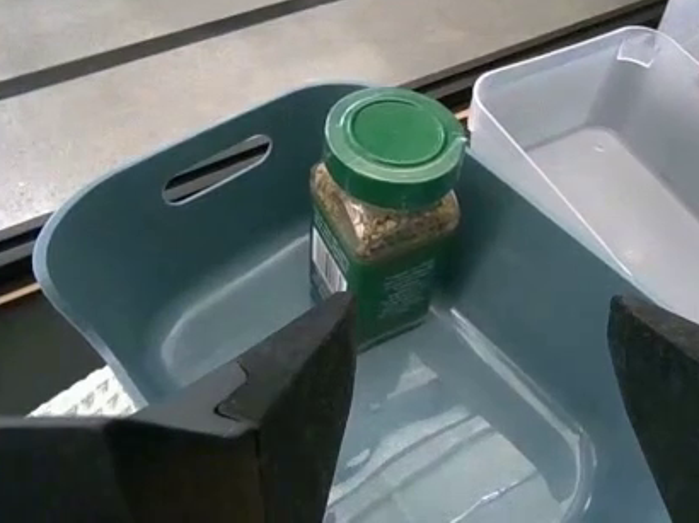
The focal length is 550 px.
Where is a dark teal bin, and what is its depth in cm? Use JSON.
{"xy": [488, 440], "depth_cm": 23.0}
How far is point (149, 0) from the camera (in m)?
1.658
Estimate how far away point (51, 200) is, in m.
1.228
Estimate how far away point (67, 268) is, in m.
0.174
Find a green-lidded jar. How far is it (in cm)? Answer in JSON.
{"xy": [386, 206], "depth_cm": 17.6}
